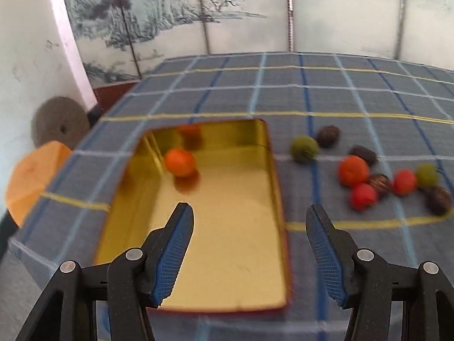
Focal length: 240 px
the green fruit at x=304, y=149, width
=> 3.8 cm
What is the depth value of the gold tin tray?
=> 21.5 cm
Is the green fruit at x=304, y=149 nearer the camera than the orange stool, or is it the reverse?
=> the green fruit
